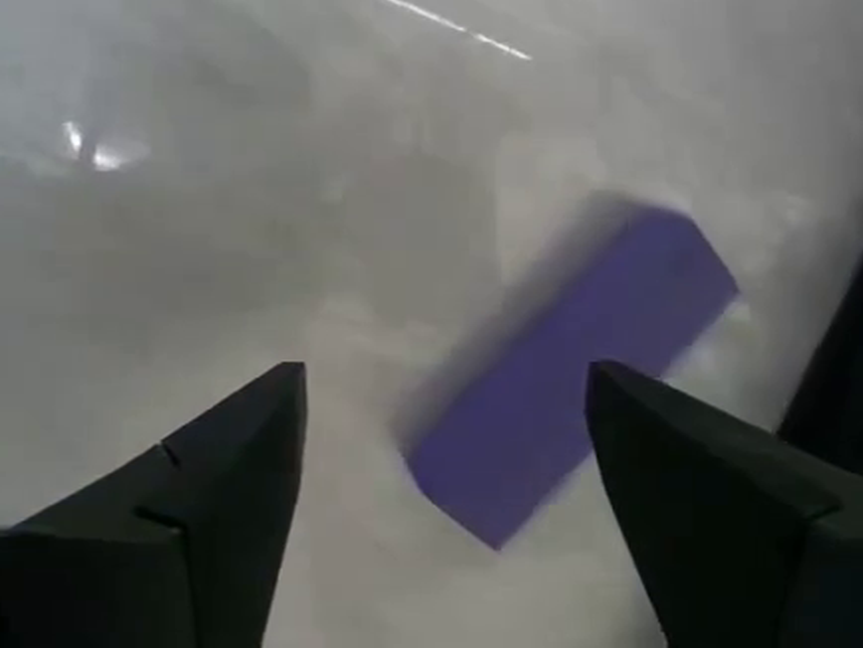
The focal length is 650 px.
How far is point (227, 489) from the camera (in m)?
0.069
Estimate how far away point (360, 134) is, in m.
0.120
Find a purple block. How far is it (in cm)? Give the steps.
Position in the image: (506, 446)
Endpoints: (443, 510), (700, 236)
Size in pixels = √((700 − 443)² + (510 − 236)²) = 376 px
Physical size ≈ 8.2 cm
Distance from the camera = focal length × physical size / size in pixels = 650 × 8.2 / 376 = 14.2 cm
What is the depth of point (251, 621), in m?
0.078
